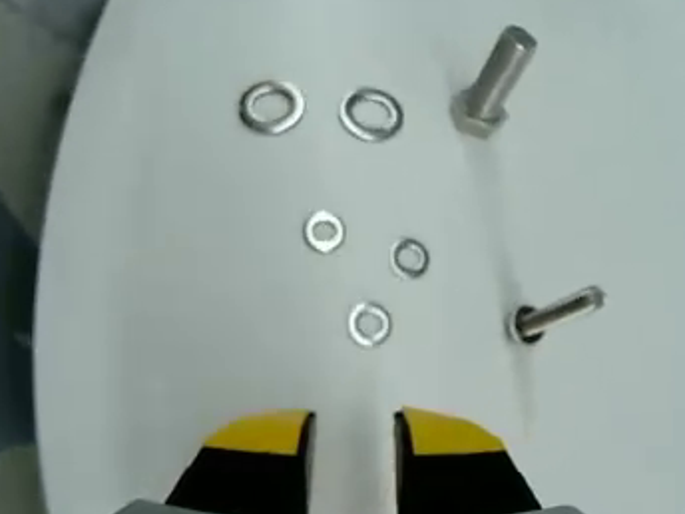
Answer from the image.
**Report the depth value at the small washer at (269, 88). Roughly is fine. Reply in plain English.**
Roughly 0.23 m.

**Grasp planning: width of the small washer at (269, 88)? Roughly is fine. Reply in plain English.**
I'd estimate 0.03 m.

